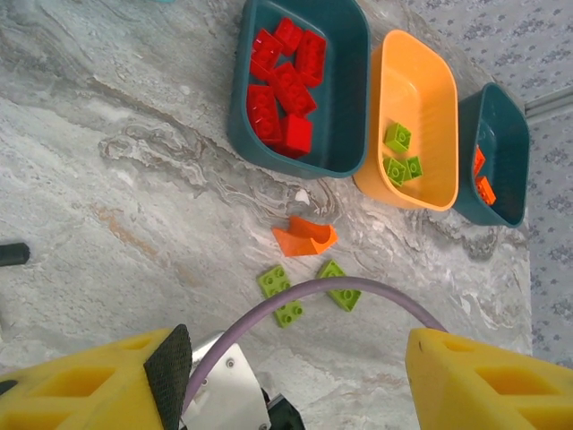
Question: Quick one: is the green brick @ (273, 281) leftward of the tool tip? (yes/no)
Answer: yes

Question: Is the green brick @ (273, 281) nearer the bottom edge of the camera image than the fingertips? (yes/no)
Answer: No.

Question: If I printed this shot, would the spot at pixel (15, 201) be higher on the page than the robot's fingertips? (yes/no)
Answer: Yes.

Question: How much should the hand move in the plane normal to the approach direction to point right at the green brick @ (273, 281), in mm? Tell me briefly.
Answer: Shift 23 mm to the left and 160 mm down.

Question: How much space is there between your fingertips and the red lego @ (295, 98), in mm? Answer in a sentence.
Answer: Distance from the claw tips to the red lego @ (295, 98) is estimated at 374 mm.

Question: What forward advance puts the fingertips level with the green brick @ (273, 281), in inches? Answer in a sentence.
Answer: The forward offset of the green brick @ (273, 281) from the gripper's fingertips along the approach axis is 9.8 in.

